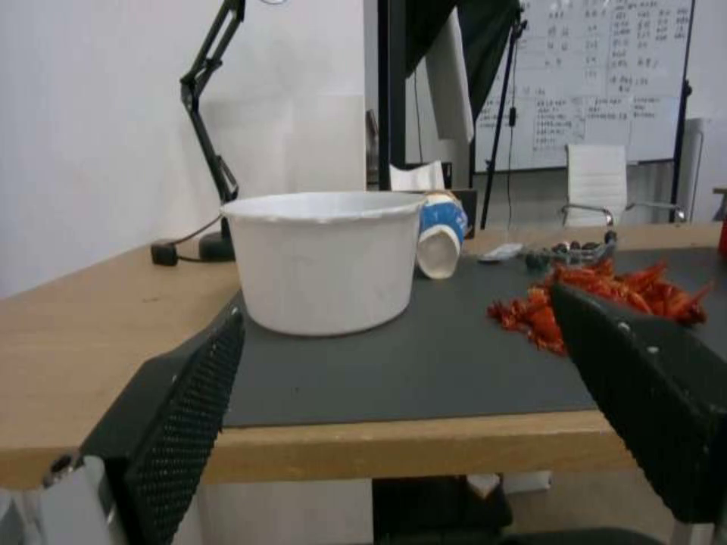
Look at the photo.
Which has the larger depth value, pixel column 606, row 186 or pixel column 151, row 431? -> Pixel column 606, row 186, I'd say.
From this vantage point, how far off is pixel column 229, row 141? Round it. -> That's 80 centimetres.
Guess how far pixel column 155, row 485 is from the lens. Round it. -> Roughly 7 centimetres from the viewpoint.
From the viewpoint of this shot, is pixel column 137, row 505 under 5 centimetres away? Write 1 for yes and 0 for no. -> 0
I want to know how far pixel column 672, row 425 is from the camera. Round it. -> It's roughly 7 centimetres from the lens.
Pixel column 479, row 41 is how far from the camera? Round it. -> I'd say 132 centimetres.
